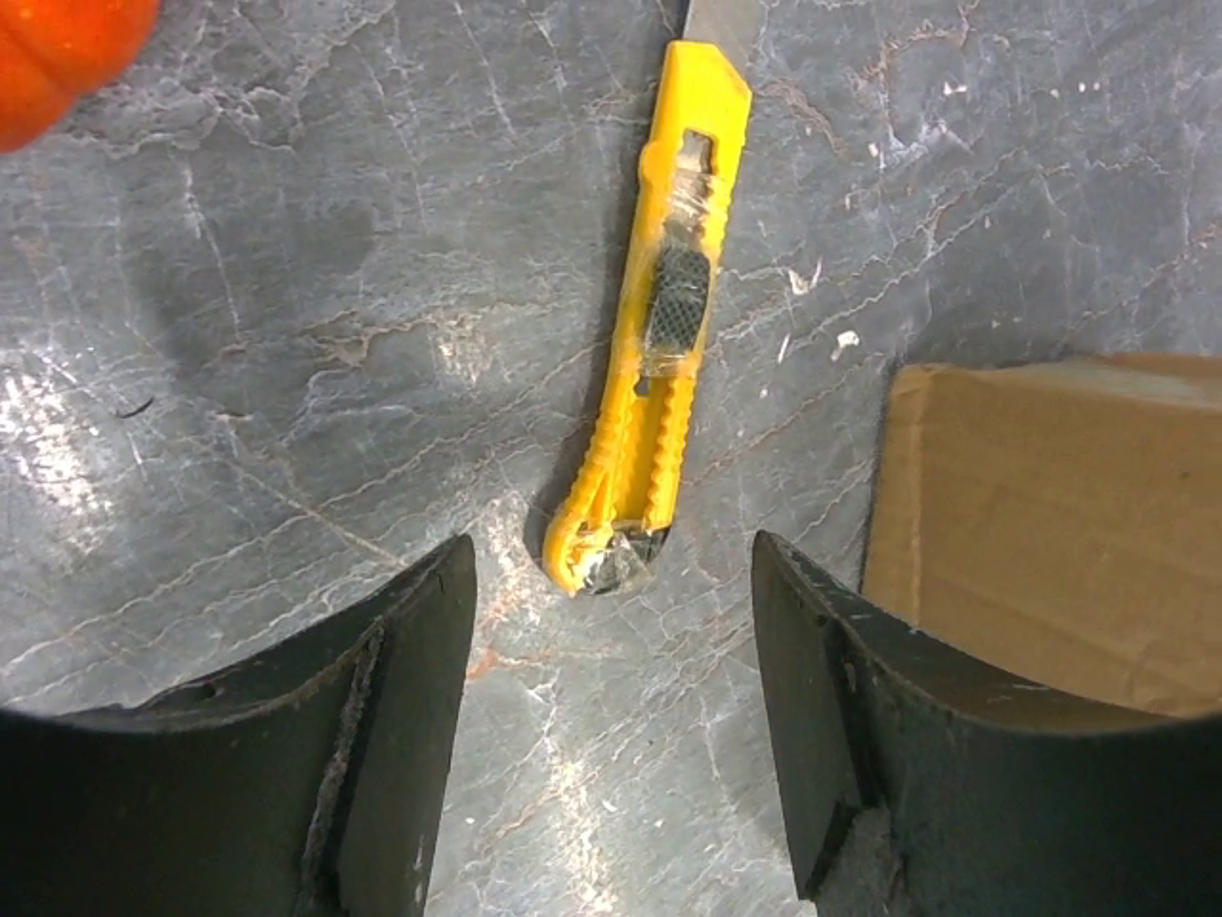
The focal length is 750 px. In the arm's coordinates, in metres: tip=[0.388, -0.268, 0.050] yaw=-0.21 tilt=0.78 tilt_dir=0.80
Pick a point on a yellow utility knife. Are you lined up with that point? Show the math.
Yellow utility knife: pixel (604, 539)
Going straight down, the gripper lands at: (549, 516)
Error right in the image: about 0.013 m
Error up in the image: about -0.007 m
Image right, in the arm's axes = (cos(yaw), sin(yaw)) = (cos(-0.21), sin(-0.21)) = (0.978, -0.208)
Image up, in the arm's axes = (-sin(yaw), cos(yaw)) = (0.208, 0.978)
Move = error right * image right + error up * image up = 0.013 * (0.978, -0.208) + (-0.007) * (0.208, 0.978) = (0.011, -0.010) m
Target = tip + move = (0.388, -0.268) + (0.011, -0.010) = (0.399, -0.278) m
Distance to move = sqrt(0.011^2 + (-0.010)^2) = 0.015 m
Lined up (within 0.02 m)? 0.015 < 0.02, so yes
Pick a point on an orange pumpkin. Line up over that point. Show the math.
Orange pumpkin: pixel (65, 48)
Going straight down, the gripper lands at: (549, 516)
Error right in the image: about -0.077 m
Error up in the image: about 0.083 m
Image right, in the arm's axes = (cos(yaw), sin(yaw)) = (cos(-0.21), sin(-0.21)) = (0.978, -0.208)
Image up, in the arm's axes = (-sin(yaw), cos(yaw)) = (0.208, 0.978)
Move = error right * image right + error up * image up = -0.077 * (0.978, -0.208) + 0.083 * (0.208, 0.978) = (-0.058, 0.097) m
Target = tip + move = (0.388, -0.268) + (-0.058, 0.097) = (0.330, -0.171) m
Distance to move = sqrt((-0.058)^2 + 0.097^2) = 0.113 m
Lined up before moving (within 0.02 m)? 0.113 >= 0.02, so no
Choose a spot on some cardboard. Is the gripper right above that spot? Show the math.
Cardboard: pixel (1045, 526)
Going straight down, the gripper lands at: (549, 516)
Error right in the image: about 0.113 m
Error up in the image: about -0.006 m
Image right, in the arm's axes = (cos(yaw), sin(yaw)) = (cos(-0.21), sin(-0.21)) = (0.978, -0.208)
Image up, in the arm's axes = (-sin(yaw), cos(yaw)) = (0.208, 0.978)
Move = error right * image right + error up * image up = 0.113 * (0.978, -0.208) + (-0.006) * (0.208, 0.978) = (0.109, -0.029) m
Target = tip + move = (0.388, -0.268) + (0.109, -0.029) = (0.497, -0.297) m
Distance to move = sqrt(0.109^2 + (-0.029)^2) = 0.113 m
Lined up (within 0.02 m)? 0.113 >= 0.02, so no
